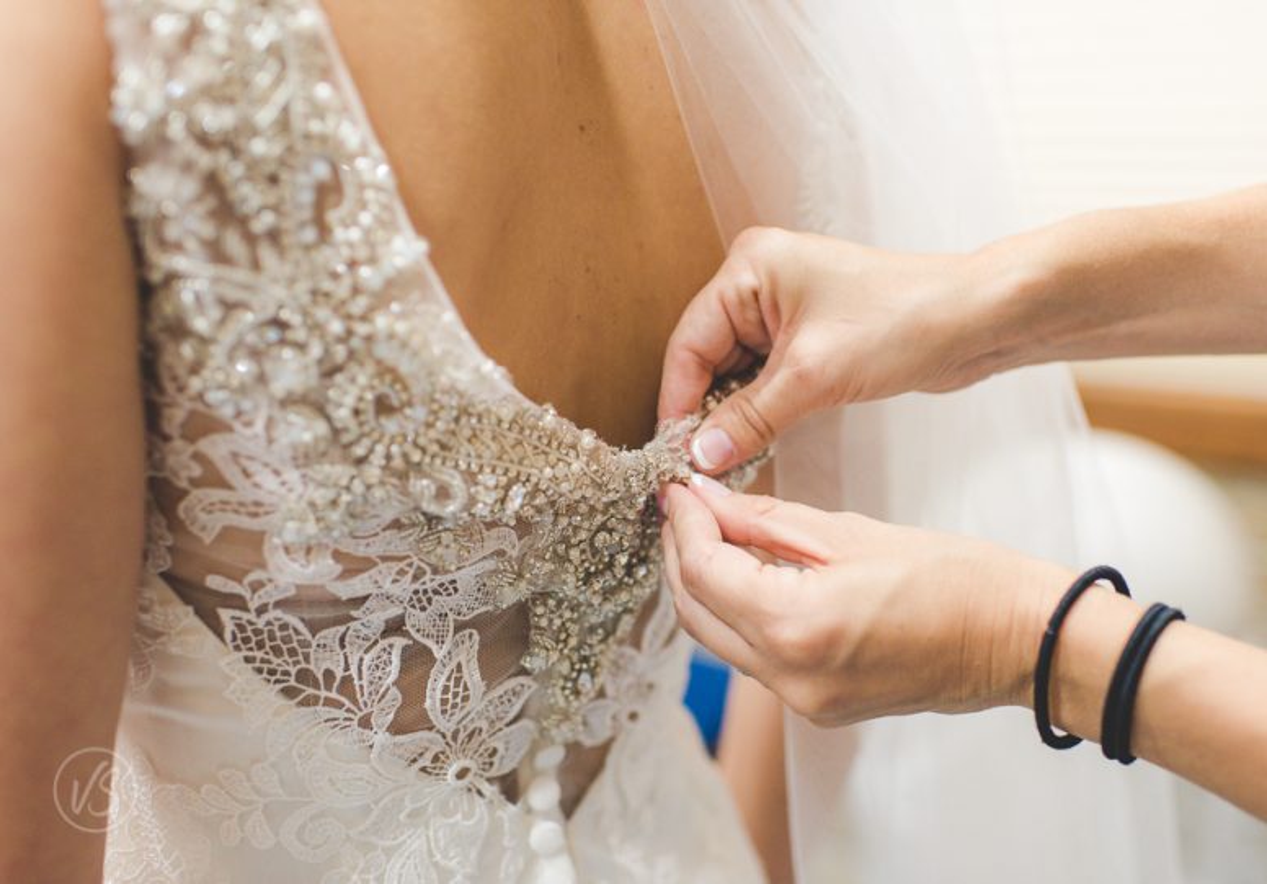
What is the length of the black elastic bracelet at (1052,646) at its widest or tallest, whichever is longer? [millimetres] No need to be exact. Digits only.
60
What's the range from the camera to the black elastic bracelet at (1052,646)? [millimetres] No need to be exact. Digits only.
496
